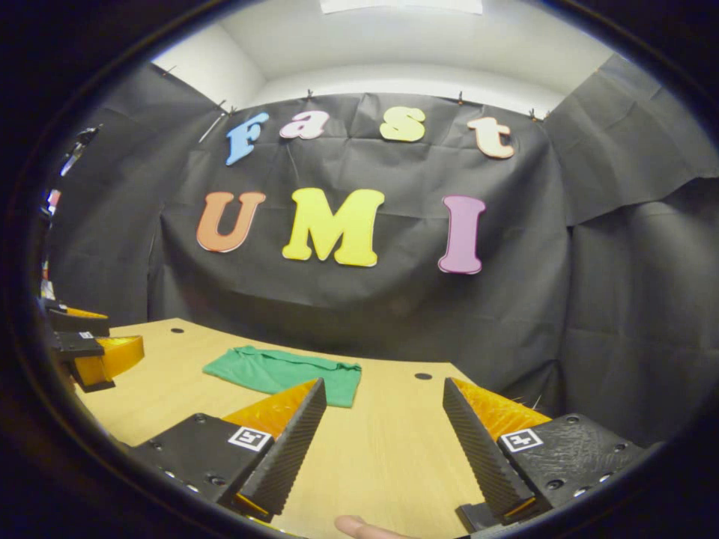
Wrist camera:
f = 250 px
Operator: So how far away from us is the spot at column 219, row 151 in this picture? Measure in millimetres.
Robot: 979
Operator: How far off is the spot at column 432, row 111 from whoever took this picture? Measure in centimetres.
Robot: 88.5
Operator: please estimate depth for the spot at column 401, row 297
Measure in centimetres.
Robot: 80.2
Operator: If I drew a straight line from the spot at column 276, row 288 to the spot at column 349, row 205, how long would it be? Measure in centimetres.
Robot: 43.8
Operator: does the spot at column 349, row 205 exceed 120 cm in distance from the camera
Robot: No
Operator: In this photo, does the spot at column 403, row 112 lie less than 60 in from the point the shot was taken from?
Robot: Yes
